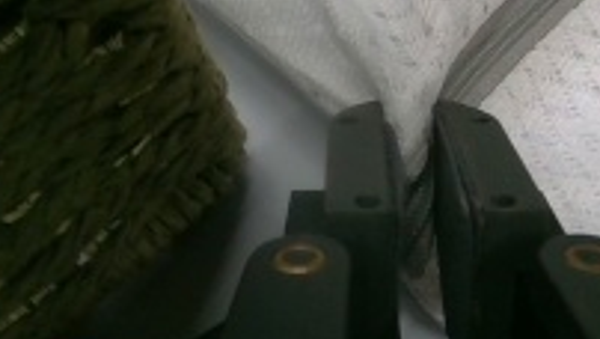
- the spot at pixel [49, 254] depth: 4 inches.
- estimated depth of the spot at pixel [7, 203]: 3 inches.
- the spot at pixel [141, 209] vs the spot at pixel [360, 239] closest: The spot at pixel [360, 239].
- farther from camera (the spot at pixel [233, 156] vs the spot at pixel [589, 272]): The spot at pixel [233, 156].
- the spot at pixel [141, 254] z distance from camera: 4 inches.
- Distance (the spot at pixel [141, 254], the spot at pixel [589, 272]): 3 inches.
